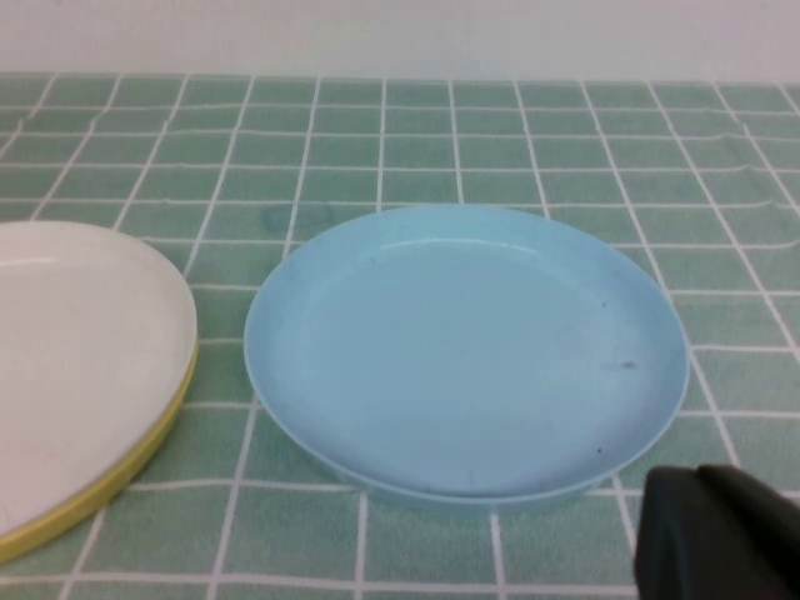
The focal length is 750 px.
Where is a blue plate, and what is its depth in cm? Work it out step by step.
Position in the image: (465, 349)
Edges: (243, 335), (689, 374)
Size in pixels = √((689 - 243)² + (374 - 335)²) = 448 px
True size ≈ 18.8 cm
Distance from the camera = focal length × true size / size in pixels = 750 × 18.8 / 448 = 31.5 cm
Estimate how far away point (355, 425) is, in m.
0.309
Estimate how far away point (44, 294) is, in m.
0.364
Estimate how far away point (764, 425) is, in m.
0.314
